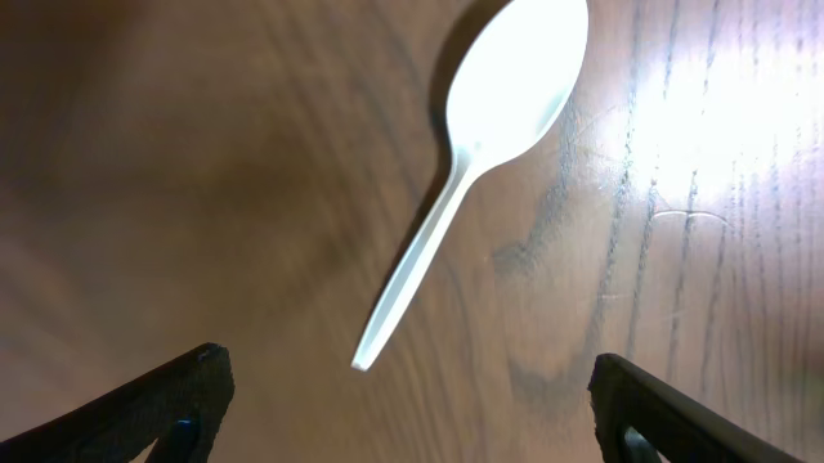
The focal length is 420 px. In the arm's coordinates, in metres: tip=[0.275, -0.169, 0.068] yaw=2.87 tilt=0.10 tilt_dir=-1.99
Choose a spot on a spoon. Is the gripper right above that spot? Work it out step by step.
Spoon: pixel (519, 68)
Going straight down, the gripper lands at: (406, 251)
Error right in the image ≈ 0.038 m
Error up in the image ≈ 0.070 m
Image right, in the arm's axes = (cos(yaw), sin(yaw)) = (cos(2.87), sin(2.87)) = (-0.963, 0.268)
Image up, in the arm's axes = (-sin(yaw), cos(yaw)) = (-0.268, -0.963)
Move = error right * image right + error up * image up = 0.038 * (-0.963, 0.268) + 0.070 * (-0.268, -0.963) = (-0.055, -0.057) m
Goal = tip + move = (0.275, -0.169) + (-0.055, -0.057) = (0.220, -0.226) m
Distance to move = sqrt((-0.055)^2 + (-0.057)^2) = 0.079 m
Lined up (within 0.02 m)? 0.079 >= 0.02, so no
